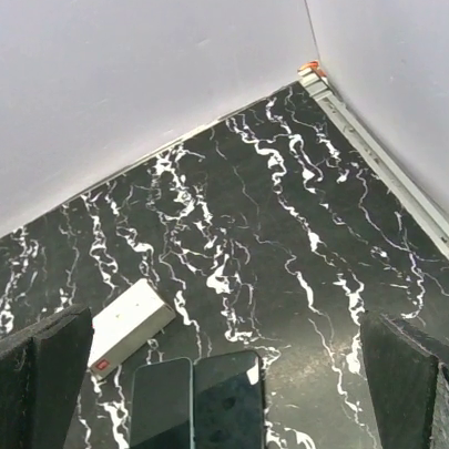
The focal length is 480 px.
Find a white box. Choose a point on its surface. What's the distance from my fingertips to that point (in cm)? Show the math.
Where the fingertips would meet: pixel (223, 318), depth ~ 14.9 cm
White box: pixel (126, 323), depth ~ 55.0 cm
Ahead = object depth - fingertip depth = 55.0 - 14.9 = 40.1 cm
Right of the fingertips ~ -13.2 cm
Down from the fingertips ~ 5.3 cm
Total distance = sqrt(ahead**2 + right**2 + down**2) = sqrt(40.1**2 + (-13.2)**2 + 5.3**2) = 42.5 cm
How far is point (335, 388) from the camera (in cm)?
46.6
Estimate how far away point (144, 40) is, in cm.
66.7
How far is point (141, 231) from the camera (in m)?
0.68
